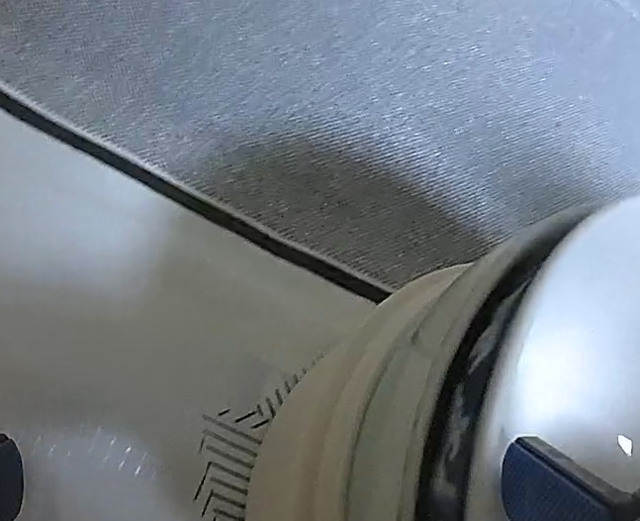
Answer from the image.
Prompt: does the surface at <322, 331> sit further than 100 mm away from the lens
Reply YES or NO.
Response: YES.

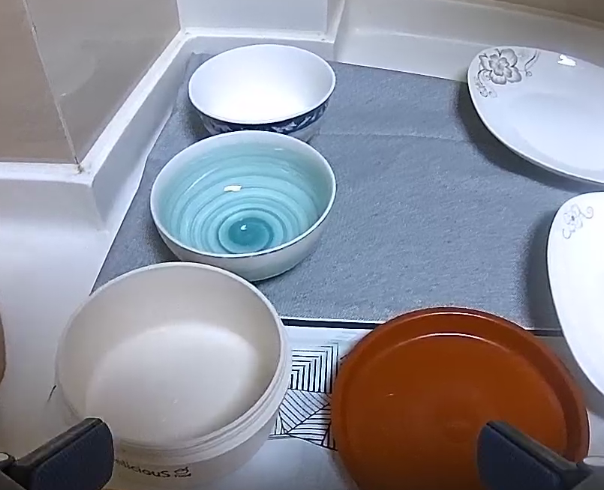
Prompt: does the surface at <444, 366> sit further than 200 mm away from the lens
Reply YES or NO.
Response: YES.

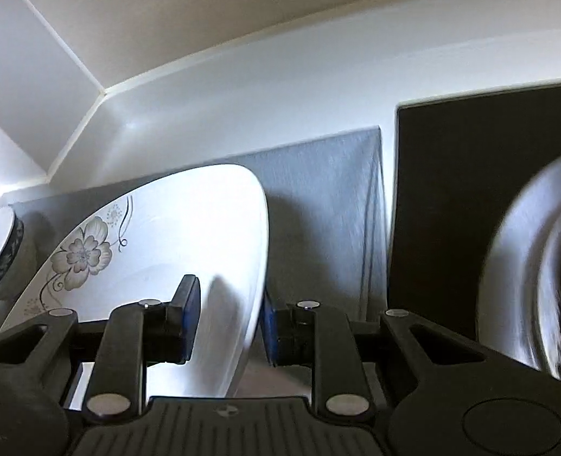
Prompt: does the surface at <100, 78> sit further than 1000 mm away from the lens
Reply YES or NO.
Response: NO.

